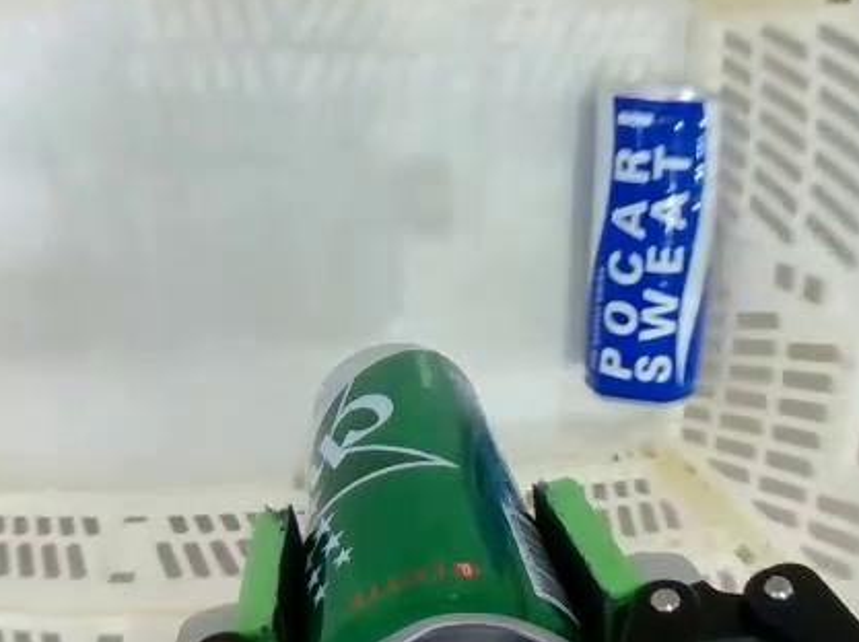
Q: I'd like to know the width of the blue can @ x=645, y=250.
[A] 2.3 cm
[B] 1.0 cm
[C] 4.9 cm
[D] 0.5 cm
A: C
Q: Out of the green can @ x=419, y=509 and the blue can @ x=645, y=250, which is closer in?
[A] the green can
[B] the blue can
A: A
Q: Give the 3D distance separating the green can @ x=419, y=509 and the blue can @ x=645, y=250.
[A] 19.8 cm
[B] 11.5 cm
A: A
